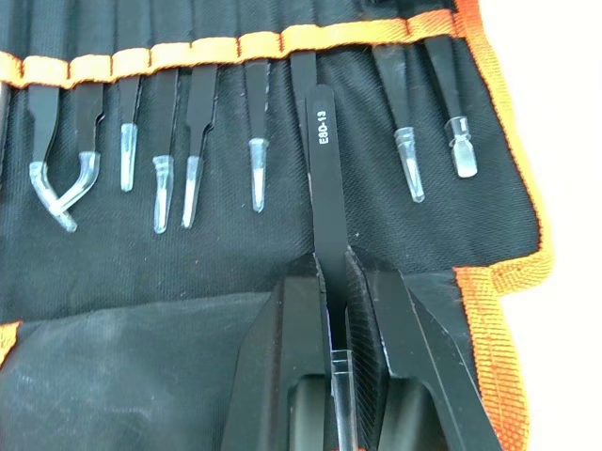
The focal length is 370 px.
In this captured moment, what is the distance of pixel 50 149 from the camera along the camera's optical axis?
0.418 ft

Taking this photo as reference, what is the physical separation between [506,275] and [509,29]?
0.092m

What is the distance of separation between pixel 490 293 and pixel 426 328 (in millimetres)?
51

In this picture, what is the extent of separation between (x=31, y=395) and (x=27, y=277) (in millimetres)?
36

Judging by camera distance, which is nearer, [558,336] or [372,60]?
[558,336]

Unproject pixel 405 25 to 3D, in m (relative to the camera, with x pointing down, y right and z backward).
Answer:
(-0.073, 0.039, -0.134)

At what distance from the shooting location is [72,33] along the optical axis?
142mm

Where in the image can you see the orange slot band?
(234, 45)

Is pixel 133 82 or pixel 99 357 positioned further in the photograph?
pixel 133 82

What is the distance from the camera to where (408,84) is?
13.0cm

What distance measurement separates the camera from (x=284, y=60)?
0.440 feet

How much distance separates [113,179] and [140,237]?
23 mm

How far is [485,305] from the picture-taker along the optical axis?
102mm

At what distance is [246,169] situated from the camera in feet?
0.406

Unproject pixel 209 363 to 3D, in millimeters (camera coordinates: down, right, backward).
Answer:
(39, -26, -105)

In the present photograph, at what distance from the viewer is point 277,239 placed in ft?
0.383

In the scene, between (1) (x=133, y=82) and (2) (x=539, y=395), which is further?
(1) (x=133, y=82)

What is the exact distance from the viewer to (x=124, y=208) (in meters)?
0.122
